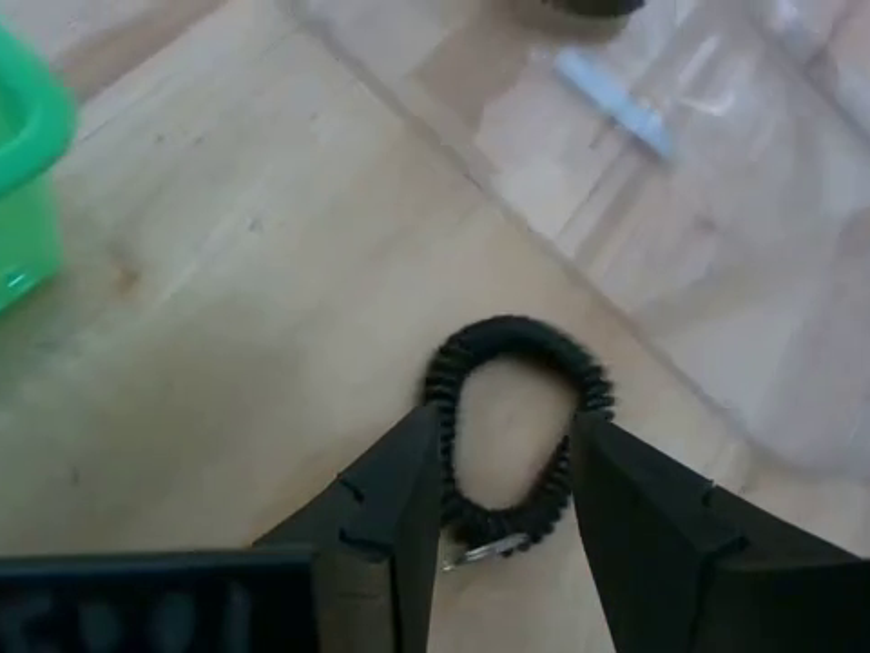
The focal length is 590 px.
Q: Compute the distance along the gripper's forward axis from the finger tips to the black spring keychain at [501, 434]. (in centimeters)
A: 2.6 centimeters
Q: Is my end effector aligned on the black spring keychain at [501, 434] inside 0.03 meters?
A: yes
